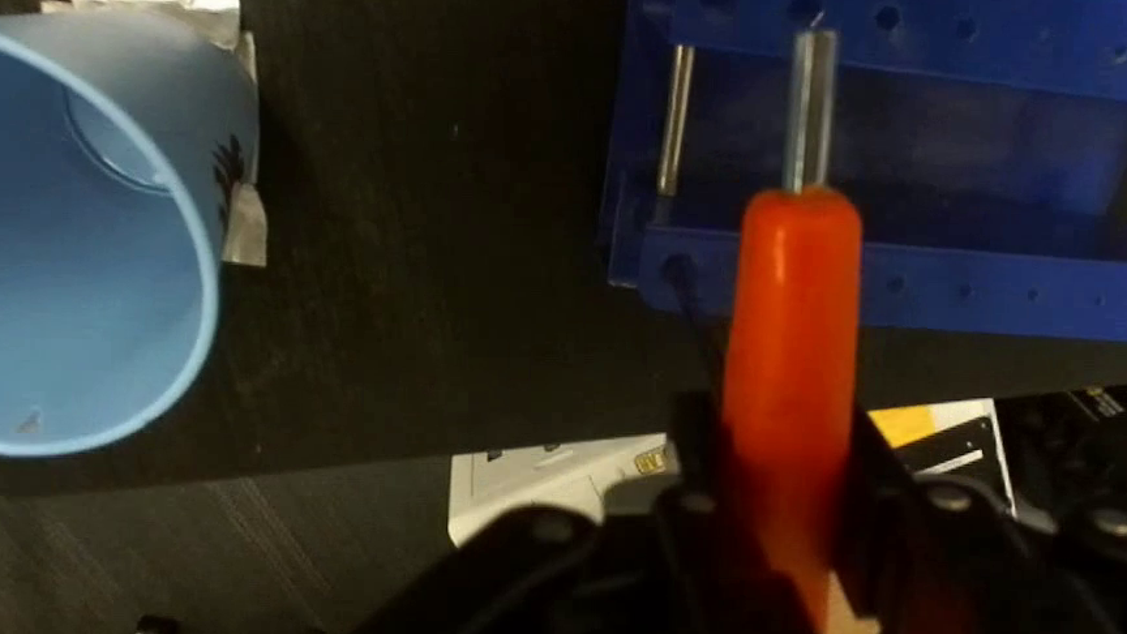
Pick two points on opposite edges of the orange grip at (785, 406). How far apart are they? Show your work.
Physical size ≈ 1.9 cm
Edge pixels: (723, 400), (852, 413)
Size in pixels = sqrt((852 - 723)^2 + (413 - 400)^2) = 130 px
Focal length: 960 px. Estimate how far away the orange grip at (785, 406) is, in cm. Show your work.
Distance from the camera = focal length * physical size / size in pixels = 960 * 1.9 / 130 = 14.0 cm
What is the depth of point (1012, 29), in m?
0.247
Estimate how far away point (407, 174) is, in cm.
31.7
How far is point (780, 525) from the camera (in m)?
0.145
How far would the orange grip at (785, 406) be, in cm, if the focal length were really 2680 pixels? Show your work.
Distance from the camera = focal length * physical size / size in pixels = 2680 * 1.9 / 130 = 39.2 cm
